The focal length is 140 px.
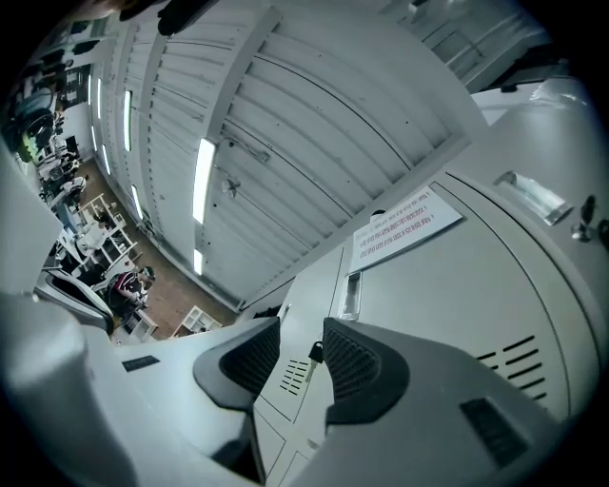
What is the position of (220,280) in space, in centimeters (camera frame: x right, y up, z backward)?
(-236.9, -94.1, -390.5)

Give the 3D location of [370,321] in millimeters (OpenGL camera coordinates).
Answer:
(96, -99, -174)

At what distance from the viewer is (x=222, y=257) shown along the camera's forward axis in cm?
299.1

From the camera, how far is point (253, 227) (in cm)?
207.3

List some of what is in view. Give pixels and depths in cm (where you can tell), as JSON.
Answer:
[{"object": "key", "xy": [316, 352]}, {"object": "handle", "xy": [349, 295], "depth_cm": 24.1}]

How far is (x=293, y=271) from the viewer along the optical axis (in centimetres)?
219.1

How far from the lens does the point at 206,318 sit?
3.60 m

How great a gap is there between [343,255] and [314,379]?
0.30 m

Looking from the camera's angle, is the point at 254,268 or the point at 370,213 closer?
the point at 370,213

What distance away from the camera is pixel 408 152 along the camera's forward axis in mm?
911

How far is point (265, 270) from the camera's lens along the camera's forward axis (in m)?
2.70

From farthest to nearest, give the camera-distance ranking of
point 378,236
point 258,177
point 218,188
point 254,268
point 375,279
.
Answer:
point 254,268 > point 218,188 > point 258,177 > point 378,236 > point 375,279

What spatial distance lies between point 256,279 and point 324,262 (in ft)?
9.40

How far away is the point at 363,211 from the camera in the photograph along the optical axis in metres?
1.37

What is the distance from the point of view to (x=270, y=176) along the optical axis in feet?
4.85

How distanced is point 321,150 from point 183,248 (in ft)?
14.68

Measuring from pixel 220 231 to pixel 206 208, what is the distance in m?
0.47

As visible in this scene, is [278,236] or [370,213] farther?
[278,236]
